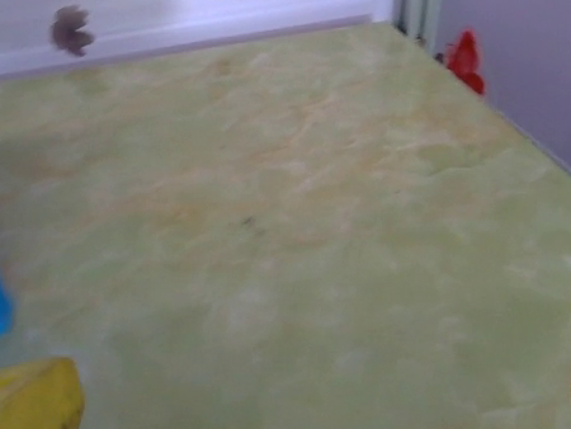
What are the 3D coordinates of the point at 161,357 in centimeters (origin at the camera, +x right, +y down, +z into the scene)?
(-5.1, 5.9, 21.1)

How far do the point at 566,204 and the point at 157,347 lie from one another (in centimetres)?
22.2

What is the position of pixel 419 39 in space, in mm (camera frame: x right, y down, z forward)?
(134, -175, 477)

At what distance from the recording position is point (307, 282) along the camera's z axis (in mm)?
235

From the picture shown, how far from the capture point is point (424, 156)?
11.78 inches

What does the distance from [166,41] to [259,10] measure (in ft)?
0.29

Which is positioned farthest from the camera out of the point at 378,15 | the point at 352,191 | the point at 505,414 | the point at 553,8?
the point at 378,15

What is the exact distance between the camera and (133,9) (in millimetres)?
408

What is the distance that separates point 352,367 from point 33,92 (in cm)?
31.9

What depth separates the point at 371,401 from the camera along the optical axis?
0.629ft

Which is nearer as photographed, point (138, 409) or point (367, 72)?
point (138, 409)

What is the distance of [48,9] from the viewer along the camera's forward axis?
38.9 cm

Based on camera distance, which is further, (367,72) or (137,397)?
(367,72)

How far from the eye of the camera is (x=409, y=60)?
39.2cm

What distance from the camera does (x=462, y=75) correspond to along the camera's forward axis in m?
0.46

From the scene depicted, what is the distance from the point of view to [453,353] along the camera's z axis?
0.20m

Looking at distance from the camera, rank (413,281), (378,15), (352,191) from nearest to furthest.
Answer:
(413,281) → (352,191) → (378,15)

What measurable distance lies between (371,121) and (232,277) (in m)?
0.15

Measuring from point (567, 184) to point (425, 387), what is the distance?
15.9cm

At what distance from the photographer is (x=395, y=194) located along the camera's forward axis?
0.903 ft

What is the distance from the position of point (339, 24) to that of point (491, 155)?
24.3cm

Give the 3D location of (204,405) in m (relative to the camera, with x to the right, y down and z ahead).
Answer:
(-0.030, 0.073, 0.195)

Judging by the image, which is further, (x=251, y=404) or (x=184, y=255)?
(x=184, y=255)
